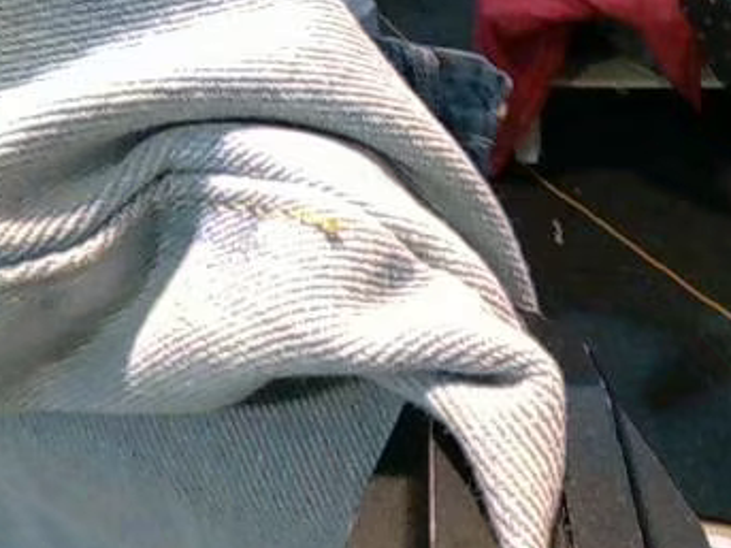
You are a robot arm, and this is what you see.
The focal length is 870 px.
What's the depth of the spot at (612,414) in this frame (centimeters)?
8.0cm
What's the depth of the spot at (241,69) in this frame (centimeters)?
8.3cm
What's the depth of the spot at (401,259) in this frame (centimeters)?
8.0cm
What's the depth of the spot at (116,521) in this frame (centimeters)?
13.4cm
